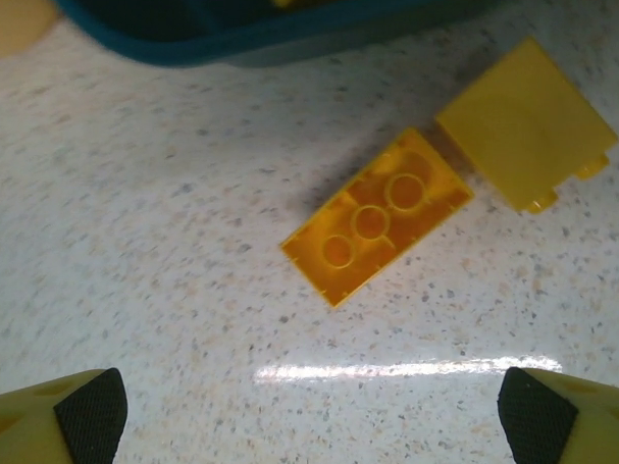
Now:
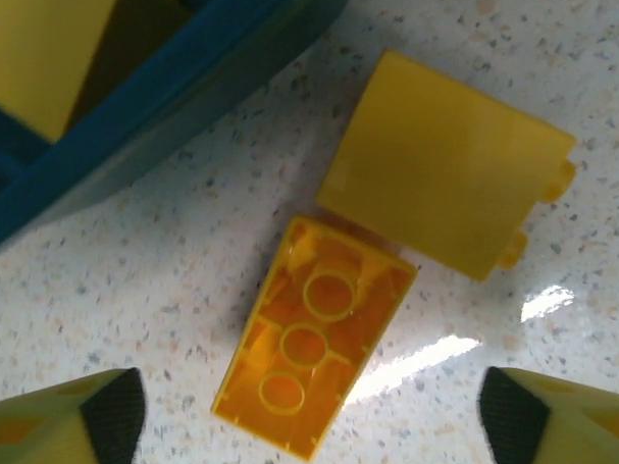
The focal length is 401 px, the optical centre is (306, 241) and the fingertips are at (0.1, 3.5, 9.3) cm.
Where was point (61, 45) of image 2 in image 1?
out of view
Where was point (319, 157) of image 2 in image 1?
[431, 102]
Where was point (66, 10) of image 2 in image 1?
out of view
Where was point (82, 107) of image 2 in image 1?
out of view
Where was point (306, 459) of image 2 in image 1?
[333, 305]
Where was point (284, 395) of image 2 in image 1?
[336, 254]
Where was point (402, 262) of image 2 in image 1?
[466, 186]
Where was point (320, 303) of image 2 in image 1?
[396, 196]
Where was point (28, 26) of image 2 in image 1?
out of view
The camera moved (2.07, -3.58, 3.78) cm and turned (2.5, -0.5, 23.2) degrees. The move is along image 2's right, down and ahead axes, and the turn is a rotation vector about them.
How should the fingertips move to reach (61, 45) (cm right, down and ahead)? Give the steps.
In image 1: out of view, so can't triangulate
Depth ≈ 8.1 cm
Right of the camera = (x - centre x) · depth / focal length = (61 - 306) · 8.1 / 401 = -4.9 cm
Down from the camera = (y - centre y) · depth / focal length = (45 - 241) · 8.1 / 401 = -4.0 cm
From the fingertips = (right, down, depth) - fingertips = (-4.9, -4.0, 8.1) - (0.1, 3.5, 9.3) = (-5.0, -7.5, -1.2) cm
If I closed now, would that point be between the fingertips? no
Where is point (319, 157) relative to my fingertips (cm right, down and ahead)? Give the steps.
In image 1: (431, 102)
Lens distortion: small
With the camera's turn undone = (431, 102) rotated by (-2.5, 0.5, -23.2) degrees = (372, 83)
Disparity in y = 83 - 157 = -74 px
Pixels from centre = 83 - 241 = -158 px
Depth = (focal length · move down - pixels from centre · move ahead) / disparity = (401 · (-3.58) - (-158) · 3.78) / (-74) = (-1435.58 - (-597.24)) / (-74) = -838.34 / (-74) = 11.3 cm
Right of the camera = (x - centre x) · depth / focal length = (319 - 306) · 11.3 / 401 = 0.4 cm
Down from the camera = (y - centre y) · depth / focal length = (157 - 241) · 11.3 / 401 = -2.4 cm
From the fingertips = (right, down, depth) - fingertips = (0.4, -2.4, 11.3) - (0.1, 3.5, 9.3) = (0.3, -5.9, 2.0) cm
If I closed now, would that point be between the fingertips? no
